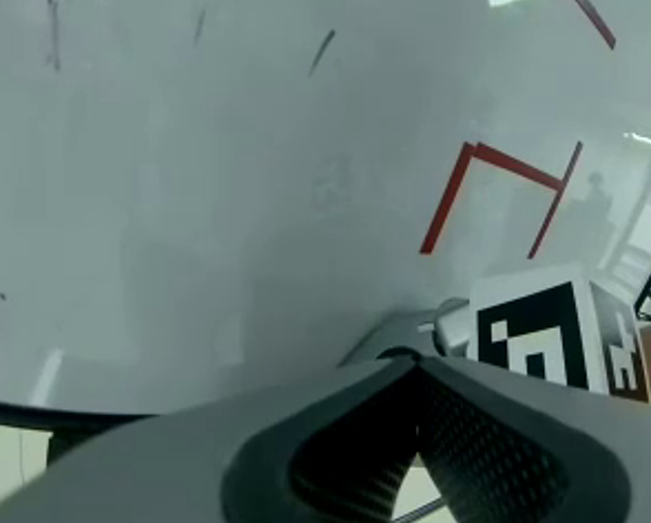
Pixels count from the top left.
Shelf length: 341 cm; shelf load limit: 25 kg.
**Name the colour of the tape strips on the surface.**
The tape strips are red.

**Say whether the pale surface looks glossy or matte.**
It looks glossy, with reflections visible on it.

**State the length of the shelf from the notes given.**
The shelf is 341 cm long.

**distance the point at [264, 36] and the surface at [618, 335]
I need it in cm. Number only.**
19.3

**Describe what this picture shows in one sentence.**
A wrist or hand-held camera looks past a dark gripper at a shiny pale grey surface with red tape lines, dark scuff marks and a white block bearing black square-patterned markers.

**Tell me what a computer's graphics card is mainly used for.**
A graphics card mainly processes and renders images for display on a screen.

